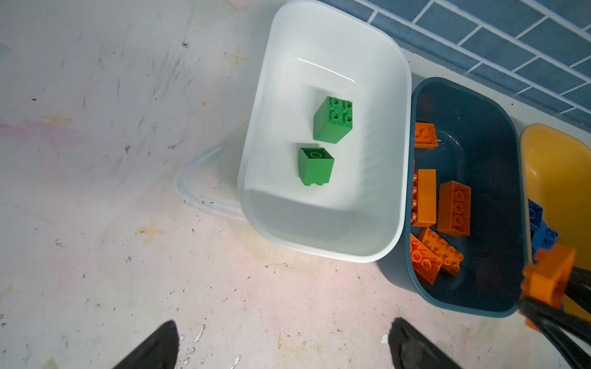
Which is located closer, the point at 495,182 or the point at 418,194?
the point at 418,194

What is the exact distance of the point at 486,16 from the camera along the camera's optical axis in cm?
35.8

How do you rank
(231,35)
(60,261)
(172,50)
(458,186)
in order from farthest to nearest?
1. (458,186)
2. (231,35)
3. (172,50)
4. (60,261)

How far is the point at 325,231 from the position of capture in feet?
0.847

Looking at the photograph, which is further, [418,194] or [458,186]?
[458,186]

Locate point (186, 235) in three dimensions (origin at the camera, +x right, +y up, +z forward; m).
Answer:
(-0.114, -0.050, 0.216)

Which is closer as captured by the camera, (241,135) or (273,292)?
(273,292)

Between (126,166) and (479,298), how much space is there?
0.420 metres

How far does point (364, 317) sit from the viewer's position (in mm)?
253

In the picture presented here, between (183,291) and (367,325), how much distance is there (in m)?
0.211

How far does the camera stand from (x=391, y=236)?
0.698ft

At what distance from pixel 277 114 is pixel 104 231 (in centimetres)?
21.7

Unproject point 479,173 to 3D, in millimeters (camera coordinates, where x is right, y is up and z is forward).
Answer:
(258, 12, 323)

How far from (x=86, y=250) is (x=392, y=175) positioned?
313 mm

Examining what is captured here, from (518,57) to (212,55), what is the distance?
49.9cm

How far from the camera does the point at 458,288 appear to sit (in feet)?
0.935

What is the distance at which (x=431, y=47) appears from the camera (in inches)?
16.17

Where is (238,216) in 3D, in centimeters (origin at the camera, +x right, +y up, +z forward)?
(-6.5, -3.4, 23.6)

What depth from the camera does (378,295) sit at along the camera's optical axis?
0.265 metres

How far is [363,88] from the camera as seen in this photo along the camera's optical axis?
31.4cm

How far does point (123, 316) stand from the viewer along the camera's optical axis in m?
0.183

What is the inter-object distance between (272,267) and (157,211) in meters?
0.133

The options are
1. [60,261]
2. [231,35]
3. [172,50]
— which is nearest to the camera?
[60,261]
